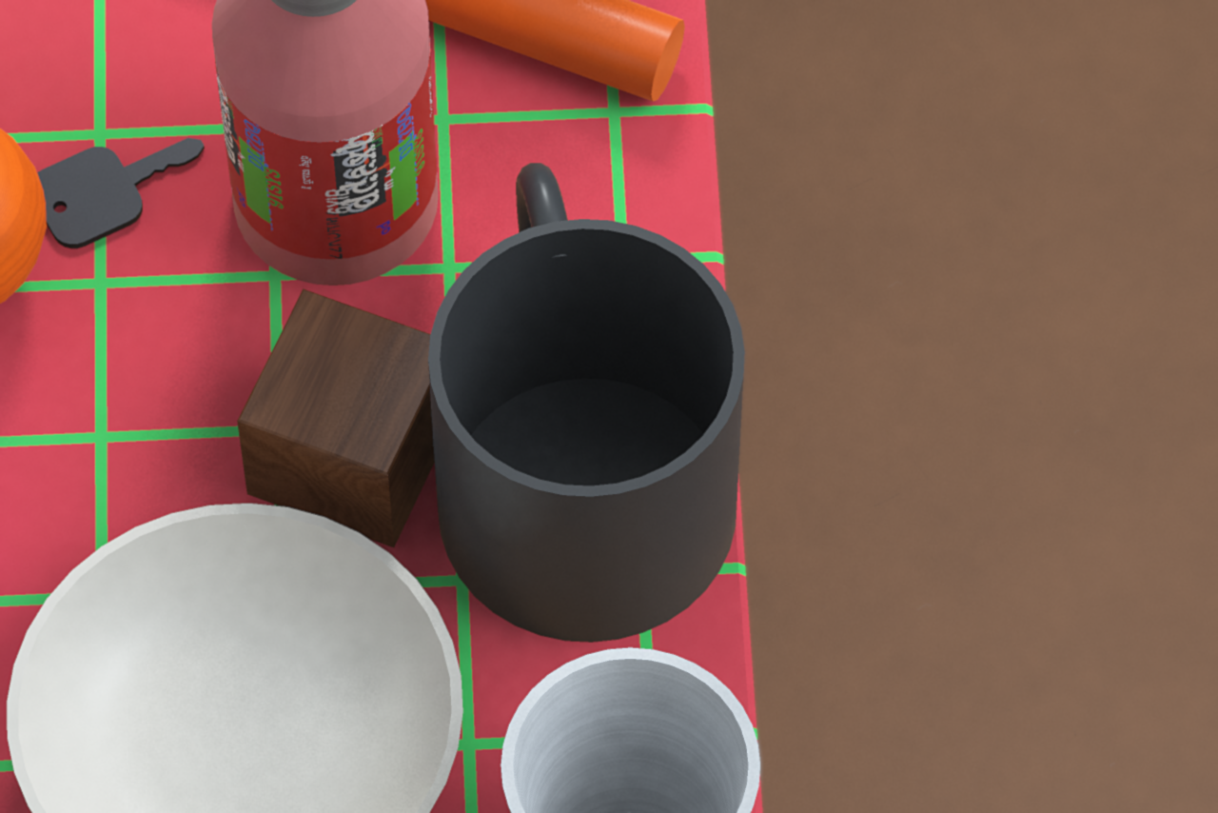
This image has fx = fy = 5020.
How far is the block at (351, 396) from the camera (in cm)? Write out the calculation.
True size ≈ 5.9 cm
Edges: (310, 512), (381, 316)
Size in the image = √((381 - 310)² + (512 - 316)²) = 208 px
Distance = focal length · true size / size in the image = 5020 · 5.9 / 208 = 142.4 cm
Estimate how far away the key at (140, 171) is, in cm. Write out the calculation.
True size ≈ 5.0 cm
Edges: (46, 215), (202, 144)
Size in the image = √((202 - 46)² + (215 - 144)²) = 171 px
Distance = focal length · true size / size in the image = 5020 · 5.0 / 171 = 146.8 cm
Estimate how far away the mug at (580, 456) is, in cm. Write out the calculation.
True size ≈ 11.8 cm
Edges: (571, 641), (593, 219)
Size in the image = √((593 - 571)² + (641 - 219)²) = 423 px
Distance = focal length · true size / size in the image = 5020 · 11.8 / 423 = 140.0 cm
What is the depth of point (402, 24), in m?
1.342
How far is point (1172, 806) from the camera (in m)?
2.368
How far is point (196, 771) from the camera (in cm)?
134.4
